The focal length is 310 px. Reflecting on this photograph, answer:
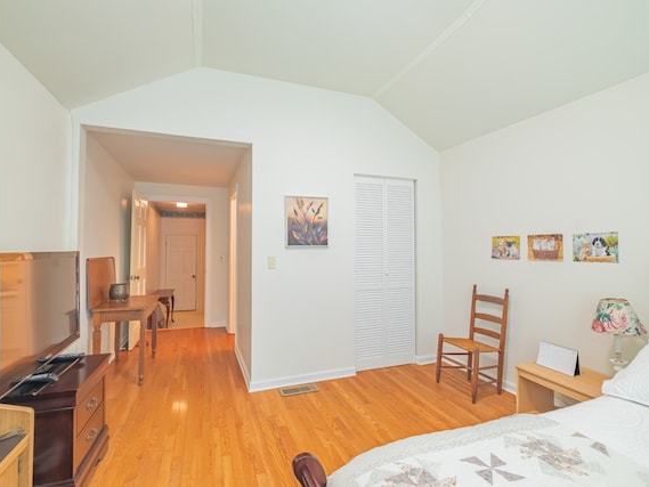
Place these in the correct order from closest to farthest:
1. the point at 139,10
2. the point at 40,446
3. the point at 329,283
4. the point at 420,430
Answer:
the point at 40,446 → the point at 139,10 → the point at 420,430 → the point at 329,283

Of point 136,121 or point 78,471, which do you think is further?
point 136,121

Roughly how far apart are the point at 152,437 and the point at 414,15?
3.32 meters

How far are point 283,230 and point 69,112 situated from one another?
1875mm

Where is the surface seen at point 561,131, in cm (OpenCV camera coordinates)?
(180, -85, 242)

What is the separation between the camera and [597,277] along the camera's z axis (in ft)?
7.29

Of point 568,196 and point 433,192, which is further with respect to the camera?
point 433,192

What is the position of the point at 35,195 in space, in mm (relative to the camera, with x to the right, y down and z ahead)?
(-1795, -298, 1897)

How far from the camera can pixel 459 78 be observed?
2.58 metres

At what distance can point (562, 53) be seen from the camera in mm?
2066

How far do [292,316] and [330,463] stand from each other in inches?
50.0

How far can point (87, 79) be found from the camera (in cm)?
209

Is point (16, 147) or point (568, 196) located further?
point (568, 196)

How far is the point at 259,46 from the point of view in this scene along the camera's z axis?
241cm

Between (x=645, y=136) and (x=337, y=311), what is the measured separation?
99.6 inches

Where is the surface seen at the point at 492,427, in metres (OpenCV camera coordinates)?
(0.68, 0.75, 1.30)

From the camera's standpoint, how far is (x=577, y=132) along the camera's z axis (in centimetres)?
232

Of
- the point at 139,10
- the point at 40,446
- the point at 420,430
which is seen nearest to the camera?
the point at 40,446

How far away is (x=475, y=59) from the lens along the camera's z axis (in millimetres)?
2364

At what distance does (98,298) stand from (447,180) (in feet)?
12.4

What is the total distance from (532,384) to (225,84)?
3.43 metres

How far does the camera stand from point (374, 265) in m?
3.31

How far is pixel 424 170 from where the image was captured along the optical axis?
3533 millimetres
